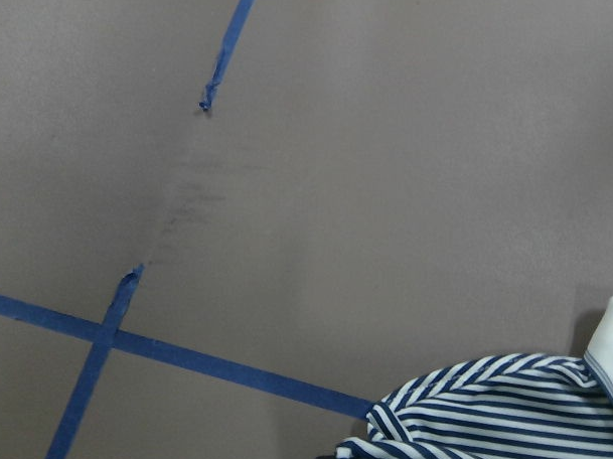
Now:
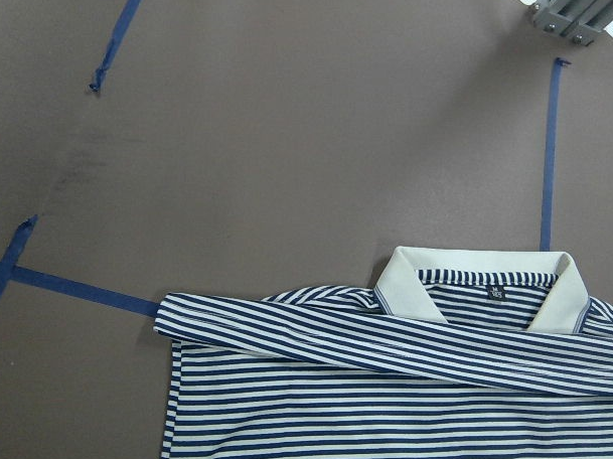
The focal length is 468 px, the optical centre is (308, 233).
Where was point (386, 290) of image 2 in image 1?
[606, 361]
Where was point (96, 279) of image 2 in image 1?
[215, 346]
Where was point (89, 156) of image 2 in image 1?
[201, 189]
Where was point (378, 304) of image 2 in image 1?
[597, 381]
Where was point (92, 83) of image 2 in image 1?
[202, 101]
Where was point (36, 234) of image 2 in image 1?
[142, 288]
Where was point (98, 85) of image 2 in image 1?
[208, 103]
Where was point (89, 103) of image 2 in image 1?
[199, 125]
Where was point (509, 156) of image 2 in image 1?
out of view
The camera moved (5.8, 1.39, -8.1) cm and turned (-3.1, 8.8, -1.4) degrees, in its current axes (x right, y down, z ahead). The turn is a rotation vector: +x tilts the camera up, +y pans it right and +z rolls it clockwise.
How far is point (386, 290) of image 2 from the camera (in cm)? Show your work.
Match in image 1: (606, 361)
Lens distortion: small
Without the rotation = (606, 361) rotated by (3.1, -8.8, 1.4) degrees = (508, 331)
Parallax in x = 508 - 386 = 122 px
Pixels from centre = 508 - 308 = 200 px
Depth = (focal length * move right - pixels from centre * move ahead) / parallax = (468 * 5.8 - 200 * (-8.1)) / 122 = (2714.4 - (-1620)) / 122 = 4334.4 / 122 = 35.5 cm
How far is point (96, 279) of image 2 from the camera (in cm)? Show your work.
Match in image 1: (215, 346)
Lens distortion: small
Without the rotation = (215, 346) rotated by (3.1, -8.8, 1.4) degrees = (136, 321)
Parallax in y = 321 - 279 = 42 px
Pixels from centre = 321 - 233 = 88 px
Depth = (focal length * move down - pixels from centre * move ahead) / parallax = (468 * 1.39 - 88 * (-8.1)) / 42 = (650.52 - (-712.8)) / 42 = 1363.32 / 42 = 32.5 cm
